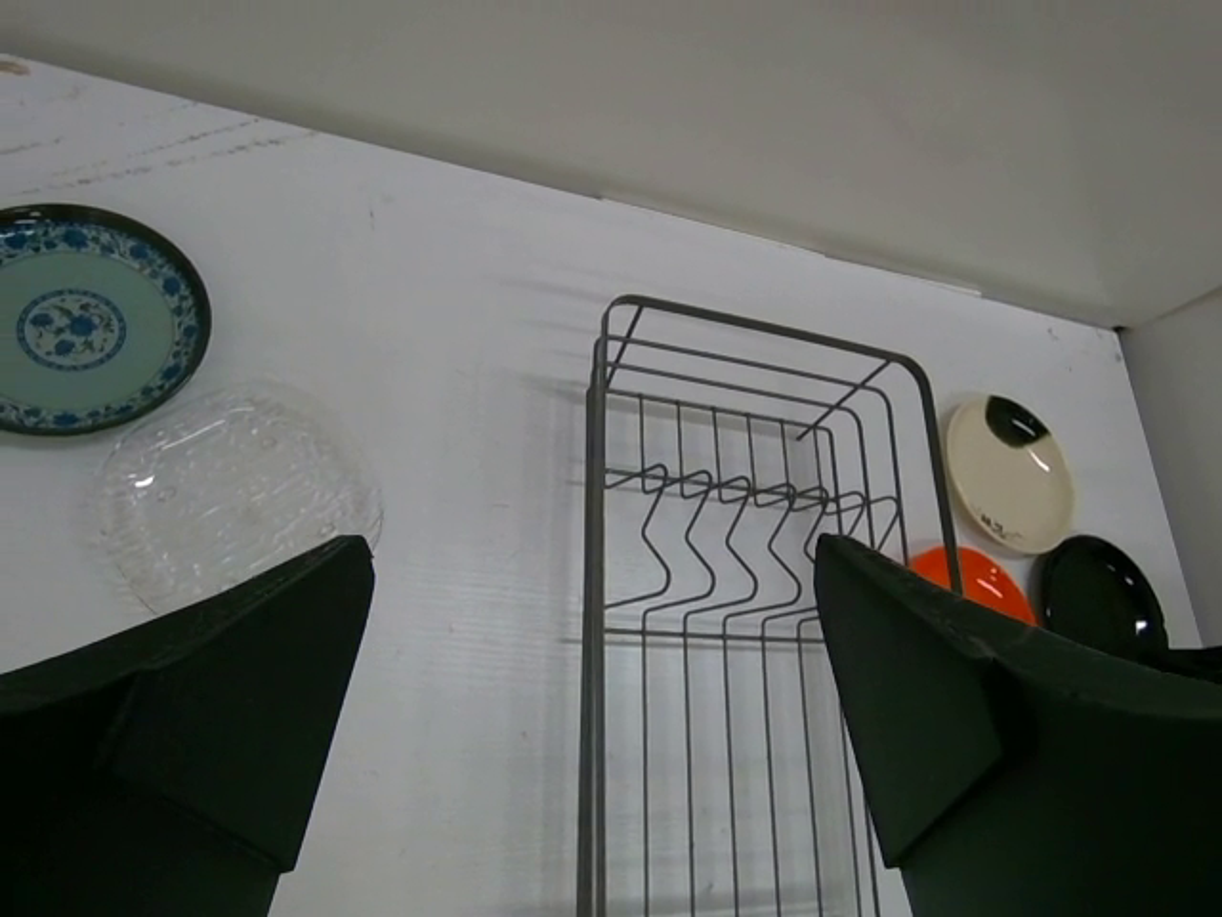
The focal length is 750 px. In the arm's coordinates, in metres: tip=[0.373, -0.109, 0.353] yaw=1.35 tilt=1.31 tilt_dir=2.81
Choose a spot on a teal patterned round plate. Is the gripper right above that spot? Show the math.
Teal patterned round plate: pixel (104, 304)
Going straight down, the gripper lands at: (396, 705)
Error right in the image ~ -0.197 m
Error up in the image ~ 0.224 m
Image right, in the arm's axes = (cos(yaw), sin(yaw)) = (cos(1.35), sin(1.35)) = (0.219, 0.976)
Image up, in the arm's axes = (-sin(yaw), cos(yaw)) = (-0.976, 0.219)
Move = error right * image right + error up * image up = -0.197 * (0.219, 0.976) + 0.224 * (-0.976, 0.219) = (-0.262, -0.143) m
Target = tip + move = (0.373, -0.109) + (-0.262, -0.143) = (0.111, -0.252) m
Length of the move = sqrt((-0.262)**2 + (-0.143)**2) = 0.298 m
Lined up (within 0.02 m)? 0.298 >= 0.02, so no
